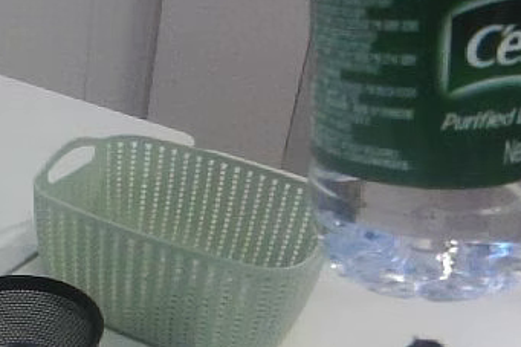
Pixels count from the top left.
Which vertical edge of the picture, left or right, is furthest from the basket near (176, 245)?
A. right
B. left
A
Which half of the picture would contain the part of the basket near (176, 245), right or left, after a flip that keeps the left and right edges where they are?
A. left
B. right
A
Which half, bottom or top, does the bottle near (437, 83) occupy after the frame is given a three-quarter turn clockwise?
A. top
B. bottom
A
